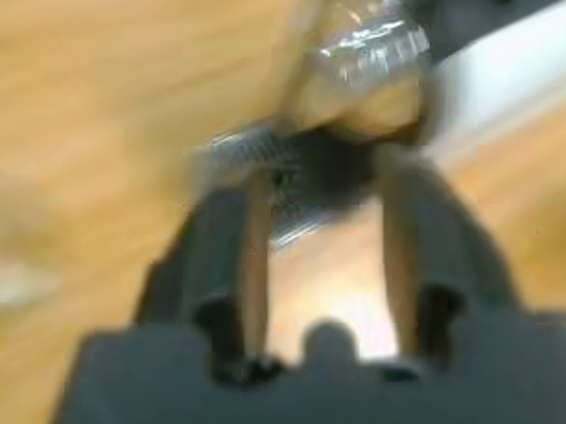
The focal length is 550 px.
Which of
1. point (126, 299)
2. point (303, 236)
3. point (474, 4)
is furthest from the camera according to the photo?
point (303, 236)

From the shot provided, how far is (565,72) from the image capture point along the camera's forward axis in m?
0.253

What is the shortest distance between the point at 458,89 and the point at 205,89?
232 mm

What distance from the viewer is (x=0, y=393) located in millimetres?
324

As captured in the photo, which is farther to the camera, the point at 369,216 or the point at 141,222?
the point at 369,216

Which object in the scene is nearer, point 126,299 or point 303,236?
point 126,299

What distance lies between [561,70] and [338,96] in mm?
105

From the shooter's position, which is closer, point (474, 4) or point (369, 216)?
point (474, 4)

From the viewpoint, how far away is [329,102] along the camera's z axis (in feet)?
0.848

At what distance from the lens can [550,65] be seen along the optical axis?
0.238m

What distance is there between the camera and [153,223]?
0.370 metres

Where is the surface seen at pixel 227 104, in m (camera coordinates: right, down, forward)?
(-0.041, -0.080, 0.406)

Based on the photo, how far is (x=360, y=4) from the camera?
237 millimetres

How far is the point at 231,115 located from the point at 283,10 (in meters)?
0.106

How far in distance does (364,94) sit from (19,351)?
0.820 ft

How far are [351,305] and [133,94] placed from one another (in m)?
0.213

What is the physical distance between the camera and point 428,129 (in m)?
0.237

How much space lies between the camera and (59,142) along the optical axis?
0.369 metres

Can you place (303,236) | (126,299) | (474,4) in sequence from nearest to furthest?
(474,4)
(126,299)
(303,236)

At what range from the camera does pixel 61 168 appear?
36.5cm

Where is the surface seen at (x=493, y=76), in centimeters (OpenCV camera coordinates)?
(8.6, -5.6, 22.1)

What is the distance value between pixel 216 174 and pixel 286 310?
0.104 meters

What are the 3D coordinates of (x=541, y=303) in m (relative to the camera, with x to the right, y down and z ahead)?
(0.204, 0.072, 0.422)
